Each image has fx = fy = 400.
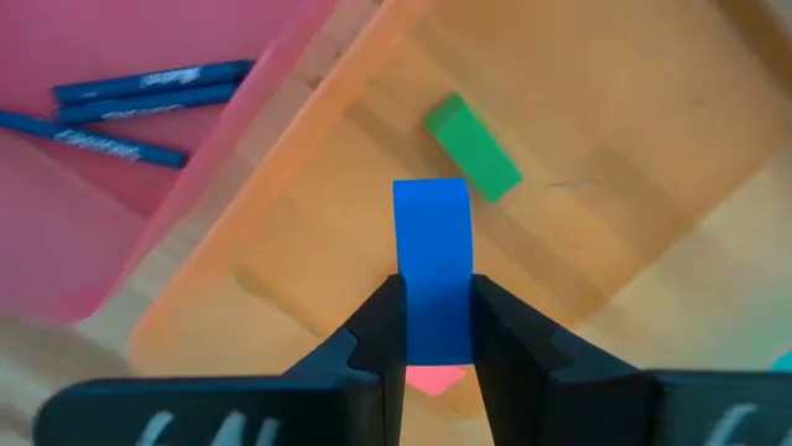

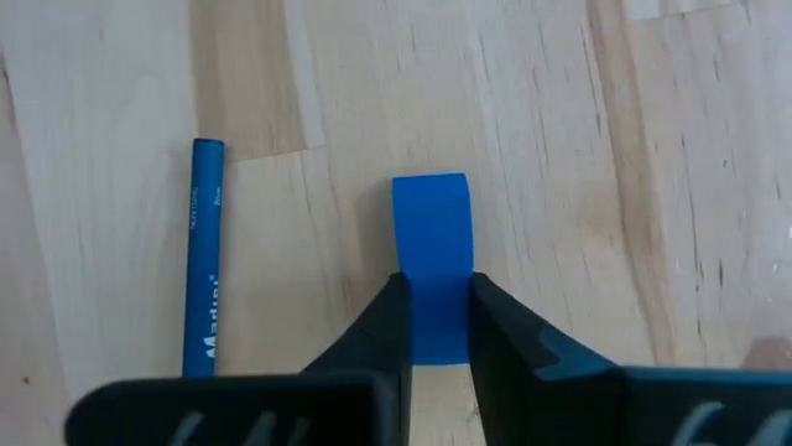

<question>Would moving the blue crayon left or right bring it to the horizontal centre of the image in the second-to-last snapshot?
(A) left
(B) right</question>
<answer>B</answer>
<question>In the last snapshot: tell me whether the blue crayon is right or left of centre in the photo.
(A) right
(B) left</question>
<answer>B</answer>
